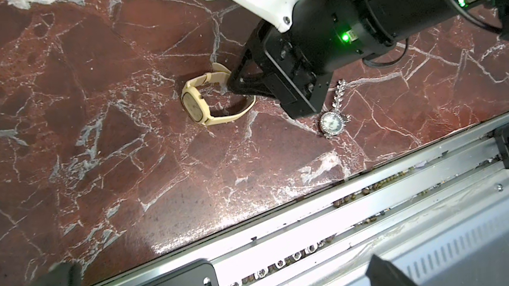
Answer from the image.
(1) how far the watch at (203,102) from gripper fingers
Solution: about 0.201m
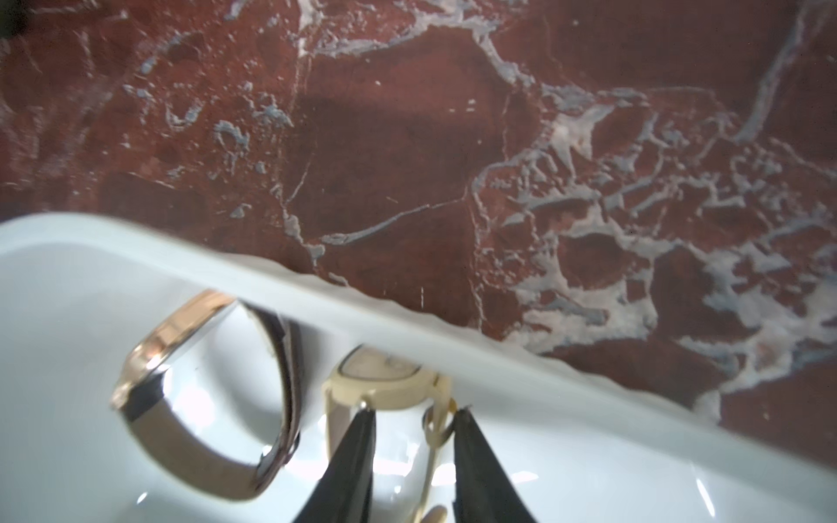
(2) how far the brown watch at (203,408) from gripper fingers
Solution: about 0.093m
